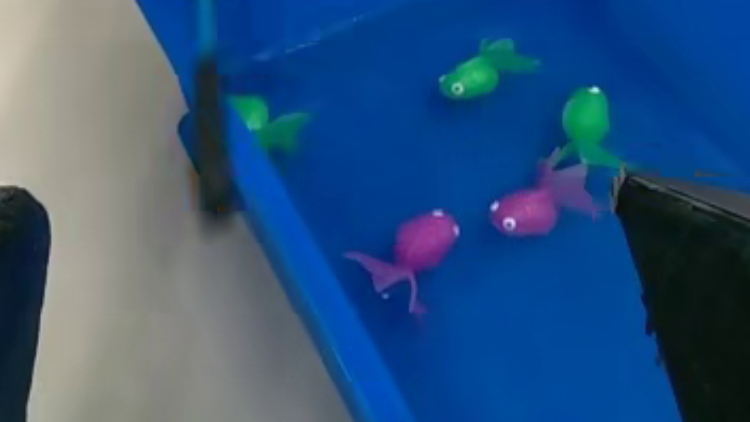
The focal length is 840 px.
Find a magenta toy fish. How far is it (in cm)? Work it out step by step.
Position in the image: (425, 237)
Edge pixels: (379, 290), (426, 214)
Size in pixels = sqrt((426 - 379)^2 + (290 - 214)^2) = 89 px
True size: about 2.9 cm
Depth = focal length * true size / size in pixels = 840 * 2.9 / 89 = 27.4 cm
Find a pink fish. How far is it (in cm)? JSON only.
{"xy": [529, 212], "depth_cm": 27.4}
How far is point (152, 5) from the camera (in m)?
0.266
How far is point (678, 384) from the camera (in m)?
0.086
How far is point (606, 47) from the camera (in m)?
0.333
